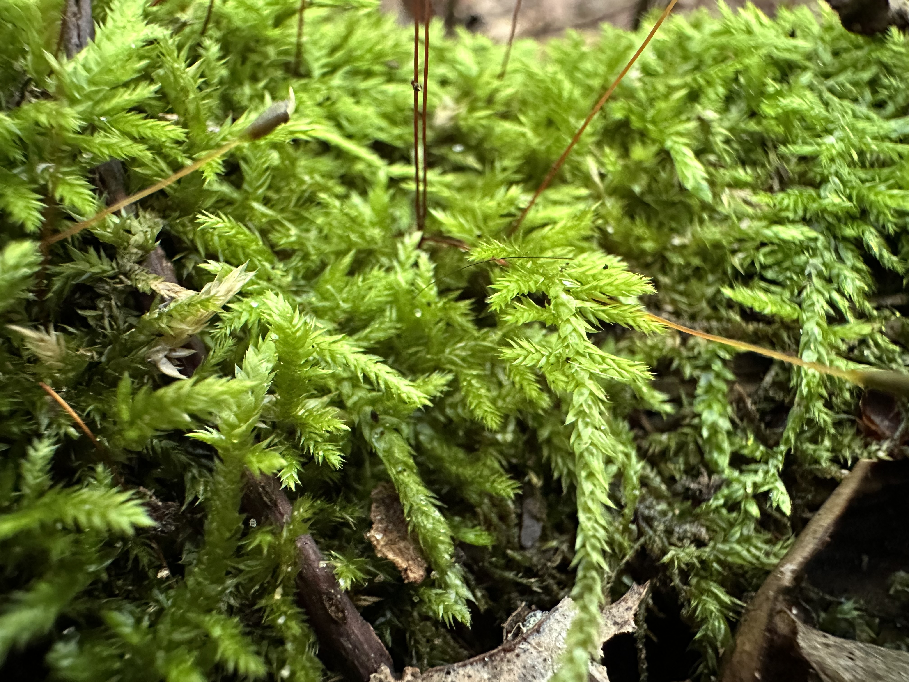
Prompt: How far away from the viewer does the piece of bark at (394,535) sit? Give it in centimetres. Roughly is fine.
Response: About 3 cm

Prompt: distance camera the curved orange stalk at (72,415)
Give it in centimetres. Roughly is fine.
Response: About 3 cm

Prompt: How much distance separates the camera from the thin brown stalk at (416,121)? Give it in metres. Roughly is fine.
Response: About 0.04 m

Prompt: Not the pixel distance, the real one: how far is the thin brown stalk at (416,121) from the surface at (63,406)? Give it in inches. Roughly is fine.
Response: About 1 in

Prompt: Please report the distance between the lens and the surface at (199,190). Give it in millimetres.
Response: About 37 mm

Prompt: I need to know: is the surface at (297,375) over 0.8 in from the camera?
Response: Yep

